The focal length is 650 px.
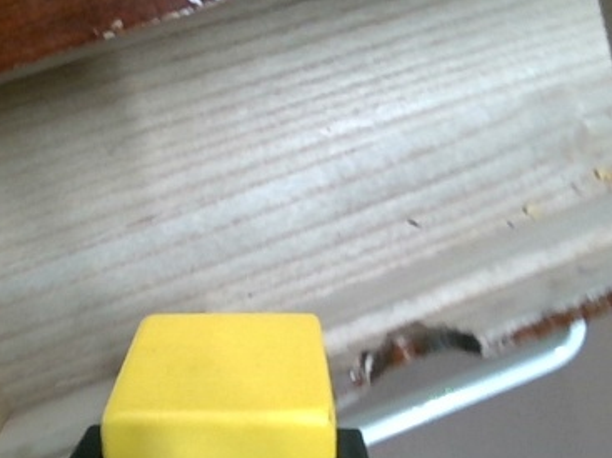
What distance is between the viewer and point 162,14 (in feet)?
0.55

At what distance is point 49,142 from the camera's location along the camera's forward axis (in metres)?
0.24

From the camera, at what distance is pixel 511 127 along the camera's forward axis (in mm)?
285

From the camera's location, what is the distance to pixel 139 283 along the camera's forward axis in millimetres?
258

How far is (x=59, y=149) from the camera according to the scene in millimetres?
246

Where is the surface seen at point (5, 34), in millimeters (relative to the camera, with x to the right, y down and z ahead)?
(-76, -50, 159)

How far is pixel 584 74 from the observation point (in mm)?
289

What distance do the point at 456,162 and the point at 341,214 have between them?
0.181 ft

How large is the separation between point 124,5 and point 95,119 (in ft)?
0.30

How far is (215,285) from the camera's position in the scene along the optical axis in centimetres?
26.5

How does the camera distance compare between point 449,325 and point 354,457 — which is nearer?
point 354,457

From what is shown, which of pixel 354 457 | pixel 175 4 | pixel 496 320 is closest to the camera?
pixel 354 457

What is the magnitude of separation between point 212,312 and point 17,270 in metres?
0.08

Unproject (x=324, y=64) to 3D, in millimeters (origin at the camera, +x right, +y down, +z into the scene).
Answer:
(7, -67, 264)

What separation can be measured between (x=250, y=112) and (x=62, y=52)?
0.345ft

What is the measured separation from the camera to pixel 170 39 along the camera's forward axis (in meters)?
0.25

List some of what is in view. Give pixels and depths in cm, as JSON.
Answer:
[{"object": "block", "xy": [219, 450], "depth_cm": 13.4}, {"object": "tray", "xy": [284, 175], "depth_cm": 26.6}]

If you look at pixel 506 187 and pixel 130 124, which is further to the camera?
pixel 506 187
